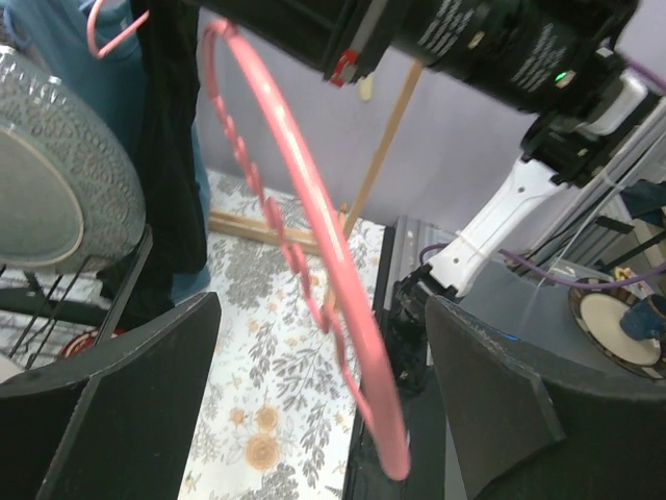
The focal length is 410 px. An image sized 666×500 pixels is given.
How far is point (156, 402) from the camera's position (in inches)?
3.72

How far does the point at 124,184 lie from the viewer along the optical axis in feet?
0.97

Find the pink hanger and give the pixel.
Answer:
(312, 260)

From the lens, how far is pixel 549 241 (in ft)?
2.62

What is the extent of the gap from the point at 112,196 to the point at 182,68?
0.22 metres

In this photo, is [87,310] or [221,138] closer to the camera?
[87,310]

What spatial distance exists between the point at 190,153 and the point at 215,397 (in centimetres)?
32.3

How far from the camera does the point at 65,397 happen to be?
0.06 meters

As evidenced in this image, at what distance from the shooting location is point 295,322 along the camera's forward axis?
641mm

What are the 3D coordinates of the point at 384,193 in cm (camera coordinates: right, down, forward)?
(12.3, -12.5, 84.3)

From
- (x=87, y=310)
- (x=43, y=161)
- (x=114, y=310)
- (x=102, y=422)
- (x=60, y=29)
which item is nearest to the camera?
(x=102, y=422)

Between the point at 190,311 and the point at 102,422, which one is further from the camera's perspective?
the point at 190,311

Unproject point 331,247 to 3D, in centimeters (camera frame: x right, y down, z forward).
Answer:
(0.2, -0.2, 15.0)

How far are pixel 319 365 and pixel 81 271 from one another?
0.35 m

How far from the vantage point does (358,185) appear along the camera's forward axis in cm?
84.4

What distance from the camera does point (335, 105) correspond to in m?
0.73

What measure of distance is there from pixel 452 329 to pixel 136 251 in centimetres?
31.6

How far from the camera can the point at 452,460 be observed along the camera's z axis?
55.1 centimetres
